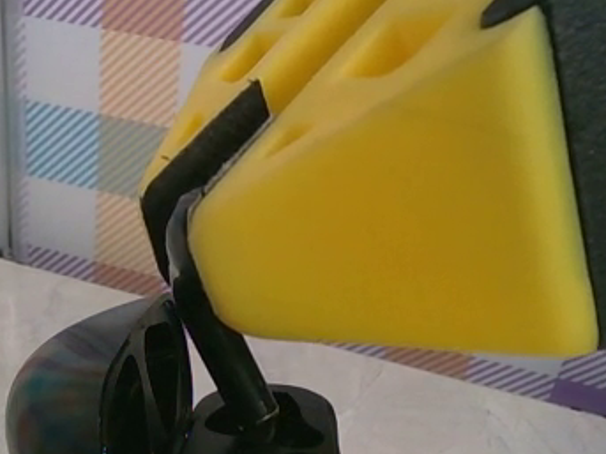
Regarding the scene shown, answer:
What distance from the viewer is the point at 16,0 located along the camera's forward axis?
0.716 meters

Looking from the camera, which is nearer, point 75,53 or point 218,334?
point 218,334

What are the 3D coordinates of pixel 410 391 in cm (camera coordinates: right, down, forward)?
(9.9, 15.1, 63.9)

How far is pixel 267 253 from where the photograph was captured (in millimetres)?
70

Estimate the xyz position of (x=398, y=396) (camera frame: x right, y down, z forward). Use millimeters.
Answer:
(86, 154, 626)

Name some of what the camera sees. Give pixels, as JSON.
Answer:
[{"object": "black earbud", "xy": [223, 338]}]

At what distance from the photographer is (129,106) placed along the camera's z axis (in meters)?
0.734

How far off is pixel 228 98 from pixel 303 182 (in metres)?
0.029

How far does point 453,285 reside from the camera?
6.8 cm

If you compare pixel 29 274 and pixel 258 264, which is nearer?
pixel 258 264

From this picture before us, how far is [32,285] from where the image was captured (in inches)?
27.68

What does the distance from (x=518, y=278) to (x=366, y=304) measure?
15 millimetres

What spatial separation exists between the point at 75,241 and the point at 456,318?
31.06 inches

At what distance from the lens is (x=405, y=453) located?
55.5 cm

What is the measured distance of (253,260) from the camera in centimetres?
7.1

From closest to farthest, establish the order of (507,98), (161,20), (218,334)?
(507,98), (218,334), (161,20)

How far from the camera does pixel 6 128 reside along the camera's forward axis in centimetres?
75.0

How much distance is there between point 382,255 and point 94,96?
72.3 cm
